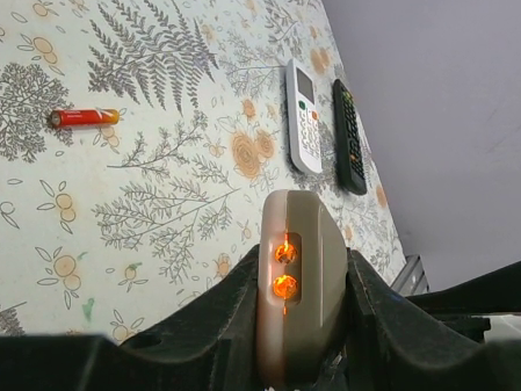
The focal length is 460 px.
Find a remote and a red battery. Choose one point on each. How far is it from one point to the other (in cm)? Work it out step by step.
Remote: pixel (305, 124), depth ≈ 51.5 cm
Red battery: pixel (87, 116), depth ≈ 27.0 cm
Gap across the image ≈ 13.2 cm
Depth gap = 51.5 − 27.0 = 24.5 cm
Total distance = √(gap across the image² + depth gap²) = √(13.2² + 24.5²) = 27.8 cm
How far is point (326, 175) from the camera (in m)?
0.579
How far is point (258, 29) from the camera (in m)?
0.518
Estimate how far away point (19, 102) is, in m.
0.246
